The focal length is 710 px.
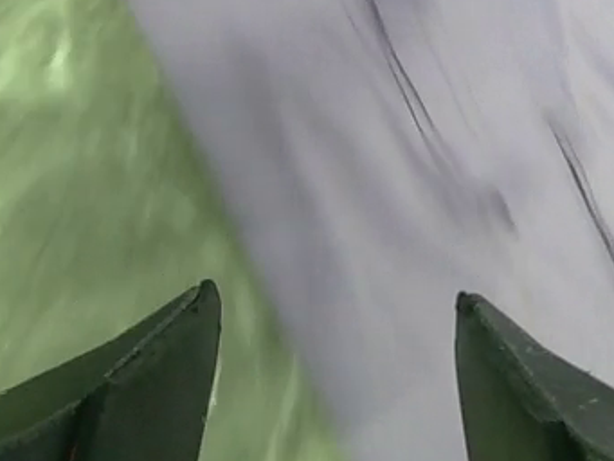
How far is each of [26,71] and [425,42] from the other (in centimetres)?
15.6

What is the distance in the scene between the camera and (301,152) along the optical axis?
0.28 metres

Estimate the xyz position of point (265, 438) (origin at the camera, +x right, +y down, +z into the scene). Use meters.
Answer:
(-0.016, 0.081, 0.277)

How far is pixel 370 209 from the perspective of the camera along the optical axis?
0.29 meters

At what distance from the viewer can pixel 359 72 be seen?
28.6 centimetres

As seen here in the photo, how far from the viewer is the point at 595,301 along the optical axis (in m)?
0.33

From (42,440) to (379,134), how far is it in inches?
9.08

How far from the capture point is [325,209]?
0.28 m

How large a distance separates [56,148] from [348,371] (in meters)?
0.14

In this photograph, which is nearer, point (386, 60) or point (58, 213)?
point (58, 213)

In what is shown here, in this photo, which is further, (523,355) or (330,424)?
(330,424)

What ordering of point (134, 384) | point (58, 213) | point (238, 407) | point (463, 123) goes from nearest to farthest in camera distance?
point (134, 384) → point (58, 213) → point (238, 407) → point (463, 123)

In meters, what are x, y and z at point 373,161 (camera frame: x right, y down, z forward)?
(0.028, -0.029, 0.288)

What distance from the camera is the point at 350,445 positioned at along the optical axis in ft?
0.94

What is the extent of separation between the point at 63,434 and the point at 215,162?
19.6 centimetres

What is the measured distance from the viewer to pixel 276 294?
0.28m

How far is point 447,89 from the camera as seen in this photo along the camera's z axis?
299mm

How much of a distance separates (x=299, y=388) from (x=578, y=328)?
13.9cm

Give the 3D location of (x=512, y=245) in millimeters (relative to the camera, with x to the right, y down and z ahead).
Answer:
(93, 7, 311)

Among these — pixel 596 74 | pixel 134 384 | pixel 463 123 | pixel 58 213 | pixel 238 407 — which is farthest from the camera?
pixel 596 74

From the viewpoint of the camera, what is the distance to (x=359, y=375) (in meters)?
0.29

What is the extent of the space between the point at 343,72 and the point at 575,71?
11.9cm

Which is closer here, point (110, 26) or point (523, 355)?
point (523, 355)
